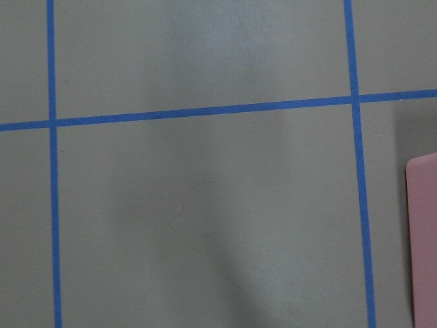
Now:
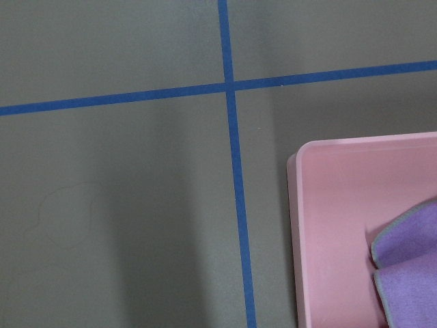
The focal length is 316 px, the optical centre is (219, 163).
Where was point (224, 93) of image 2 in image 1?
[350, 105]
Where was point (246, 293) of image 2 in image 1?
[366, 281]
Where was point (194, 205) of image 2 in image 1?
[321, 201]
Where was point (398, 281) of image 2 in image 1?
out of view
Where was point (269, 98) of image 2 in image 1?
[390, 110]
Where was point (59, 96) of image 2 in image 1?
[204, 103]
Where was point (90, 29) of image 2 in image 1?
[233, 47]
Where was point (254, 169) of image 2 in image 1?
[375, 171]
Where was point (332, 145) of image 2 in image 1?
out of view
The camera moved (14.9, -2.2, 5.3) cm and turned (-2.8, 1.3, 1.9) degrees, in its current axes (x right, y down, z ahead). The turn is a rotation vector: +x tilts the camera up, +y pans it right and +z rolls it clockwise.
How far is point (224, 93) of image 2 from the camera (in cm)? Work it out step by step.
Match in image 1: (350, 105)
Lens distortion: small
With the camera's turn undone = (350, 105) rotated by (2.8, -1.3, -1.9) degrees = (341, 85)
Disparity in x = 341 − 224 = 117 px
Pixels from centre = 341 − 219 = 122 px
Depth = (focal length × move right − pixels from centre × move ahead) / disparity = (316 × 14.9 − 122 × 5.3) / 117 = (4708.4 − 646.6) / 117 = 4061.8 / 117 = 34.7 cm
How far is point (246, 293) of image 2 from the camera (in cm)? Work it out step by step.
Match in image 1: (366, 281)
Lens distortion: small
With the camera's turn undone = (366, 281) rotated by (2.8, -1.3, -1.9) degrees = (359, 258)
Disparity in x = 359 − 246 = 113 px
Pixels from centre = 359 − 219 = 140 px
Depth = (focal length × move right − pixels from centre × move ahead) / disparity = (316 × 14.9 − 140 × 5.3) / 113 = (4708.4 − 742) / 113 = 3966.4 / 113 = 35.1 cm
